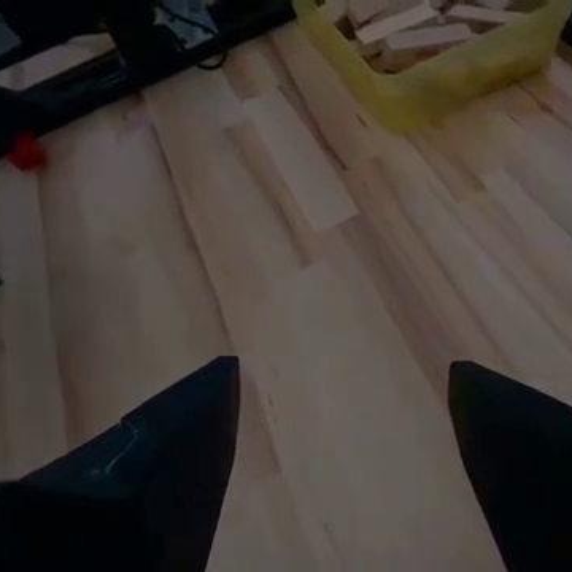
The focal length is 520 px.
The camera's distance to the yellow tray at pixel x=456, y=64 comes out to 423 mm.
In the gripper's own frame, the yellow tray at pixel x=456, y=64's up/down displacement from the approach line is 79 mm up.
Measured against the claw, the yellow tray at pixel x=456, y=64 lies right.
